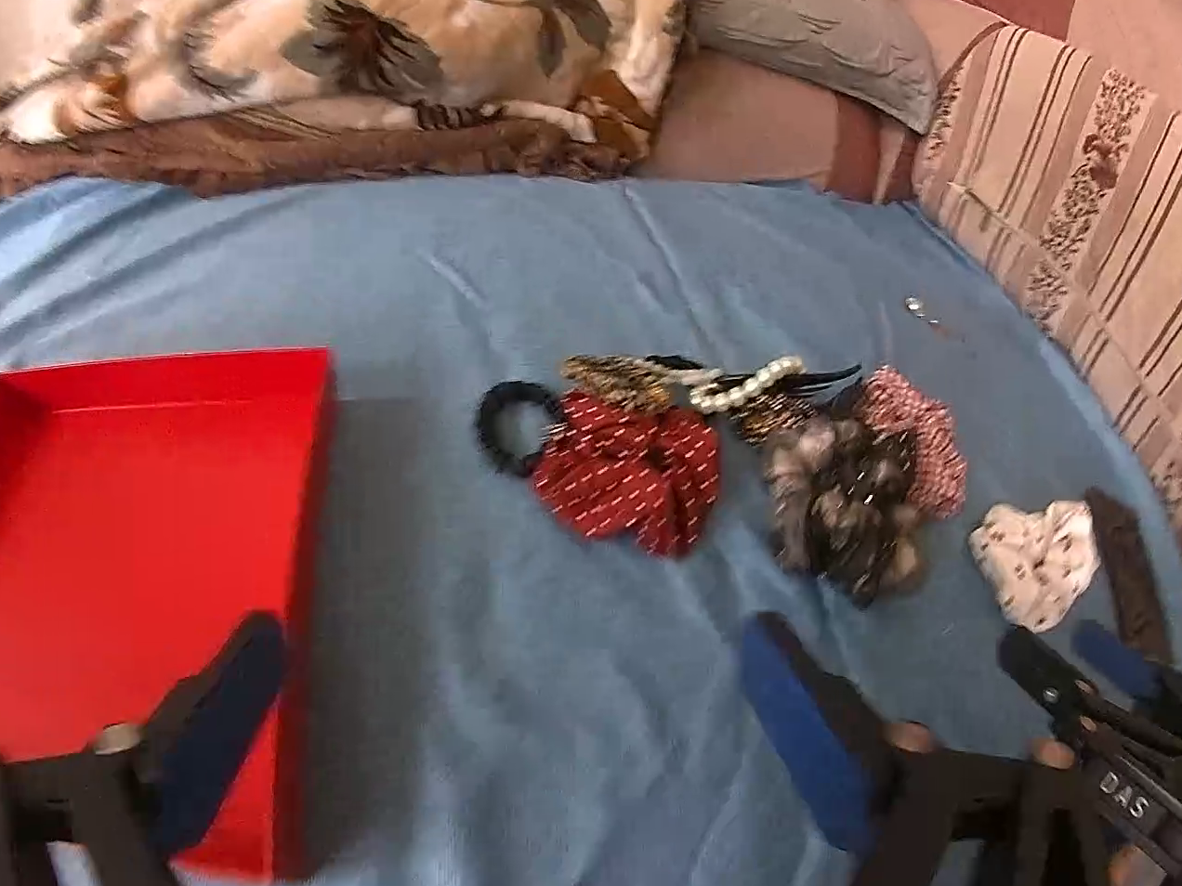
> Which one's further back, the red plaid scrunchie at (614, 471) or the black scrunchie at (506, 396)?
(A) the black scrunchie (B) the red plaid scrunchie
A
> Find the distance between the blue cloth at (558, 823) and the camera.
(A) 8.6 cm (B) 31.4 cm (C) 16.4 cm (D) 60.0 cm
C
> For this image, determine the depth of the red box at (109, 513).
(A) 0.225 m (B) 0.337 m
A
